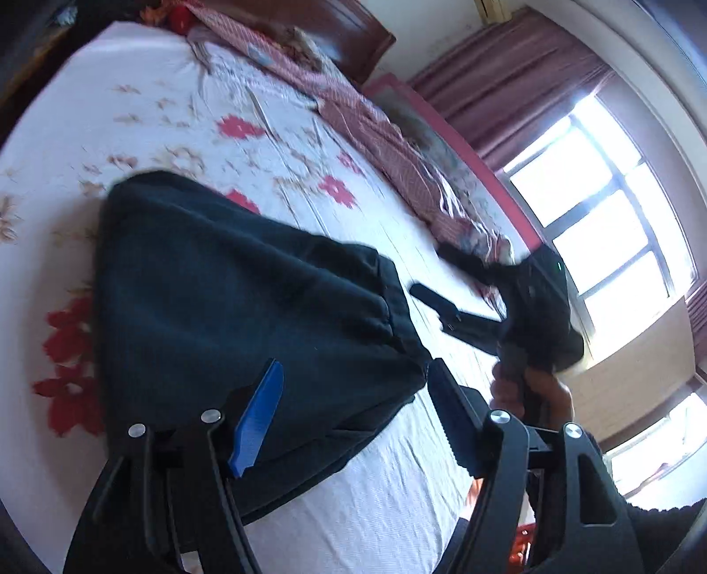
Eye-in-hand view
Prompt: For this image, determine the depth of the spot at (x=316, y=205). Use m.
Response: 0.415 m

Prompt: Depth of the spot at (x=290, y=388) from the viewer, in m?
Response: 0.173 m

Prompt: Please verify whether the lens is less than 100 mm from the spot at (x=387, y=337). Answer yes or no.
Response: no

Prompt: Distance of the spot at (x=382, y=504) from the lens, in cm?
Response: 19.9 cm

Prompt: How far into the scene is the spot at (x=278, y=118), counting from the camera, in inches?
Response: 21.1 in

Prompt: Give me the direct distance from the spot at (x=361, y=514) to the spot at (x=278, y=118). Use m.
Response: 0.739 m

